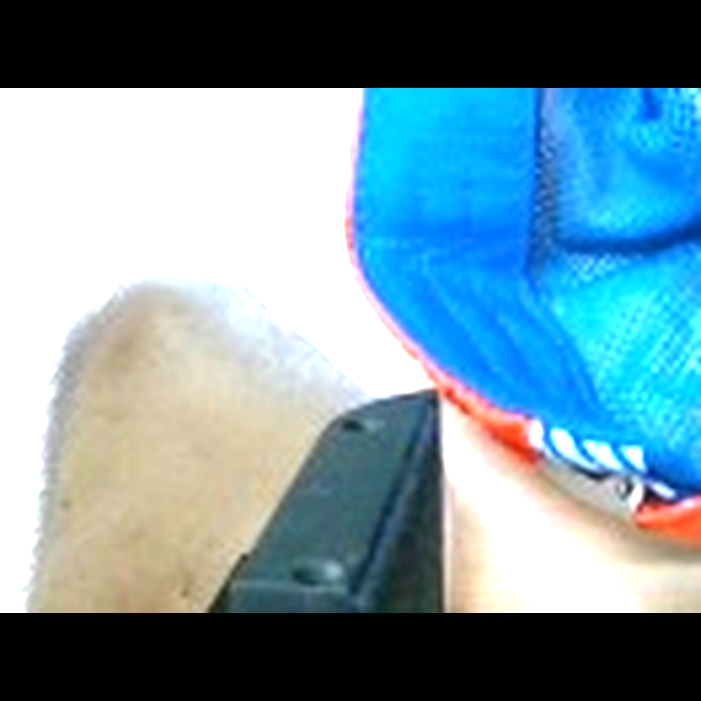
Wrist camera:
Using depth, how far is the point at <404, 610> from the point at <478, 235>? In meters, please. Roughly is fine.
It comes to 0.13 metres.

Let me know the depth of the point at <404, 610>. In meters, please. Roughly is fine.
Around 0.08 metres.

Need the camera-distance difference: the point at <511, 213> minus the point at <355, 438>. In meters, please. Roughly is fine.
It's 0.11 metres farther away.

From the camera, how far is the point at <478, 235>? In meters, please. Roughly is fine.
0.21 metres.

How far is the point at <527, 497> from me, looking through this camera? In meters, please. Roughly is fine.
0.19 metres, roughly.

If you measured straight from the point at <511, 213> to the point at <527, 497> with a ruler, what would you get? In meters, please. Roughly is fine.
About 0.05 metres.

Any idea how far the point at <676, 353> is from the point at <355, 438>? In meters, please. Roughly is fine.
That's roughly 0.11 metres.

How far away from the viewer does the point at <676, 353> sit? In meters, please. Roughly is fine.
I'd say 0.19 metres.

